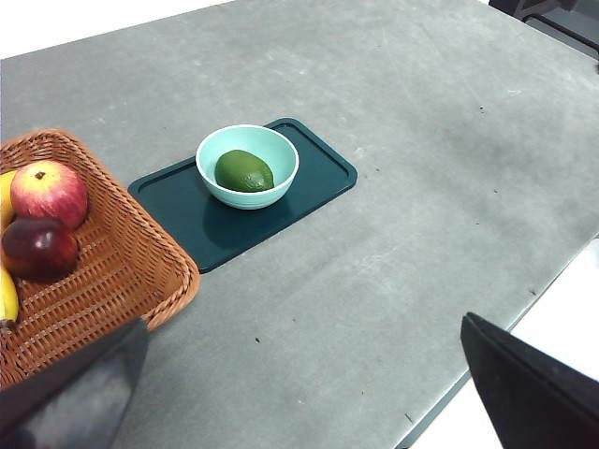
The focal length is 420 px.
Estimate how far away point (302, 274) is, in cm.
47.5
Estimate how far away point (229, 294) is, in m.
0.45
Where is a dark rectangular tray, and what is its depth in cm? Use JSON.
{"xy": [318, 179], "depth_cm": 56.8}
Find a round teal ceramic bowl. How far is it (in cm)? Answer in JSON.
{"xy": [247, 199], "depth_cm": 48.2}
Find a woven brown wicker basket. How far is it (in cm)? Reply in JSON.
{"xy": [94, 271], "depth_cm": 43.9}
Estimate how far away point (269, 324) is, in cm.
43.3
